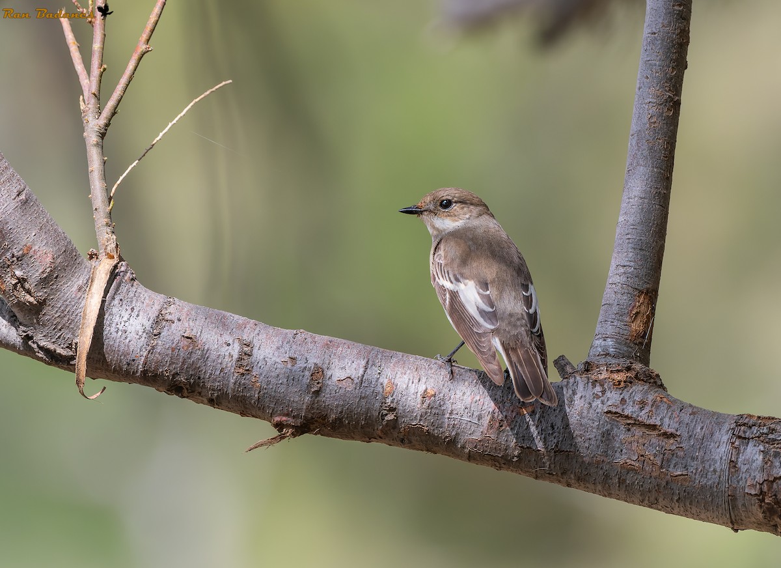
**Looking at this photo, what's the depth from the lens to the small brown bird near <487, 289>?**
Approximately 17.4 inches.

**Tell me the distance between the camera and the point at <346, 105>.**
Approximately 25.0 inches.

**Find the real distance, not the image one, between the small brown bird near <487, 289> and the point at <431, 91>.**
Approximately 9.2 inches.

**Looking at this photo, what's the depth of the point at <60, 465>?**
Approximately 23.2 inches.

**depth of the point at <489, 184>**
Approximately 24.8 inches.

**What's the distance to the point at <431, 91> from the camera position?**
Approximately 24.8 inches.

